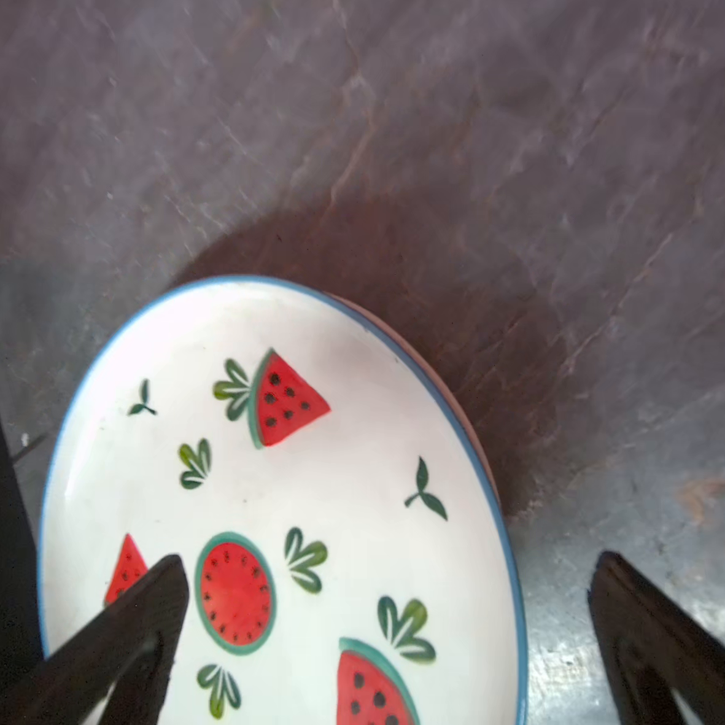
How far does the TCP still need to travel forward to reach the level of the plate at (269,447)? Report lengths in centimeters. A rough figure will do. 7
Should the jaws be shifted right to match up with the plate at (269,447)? no
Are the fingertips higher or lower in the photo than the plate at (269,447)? lower
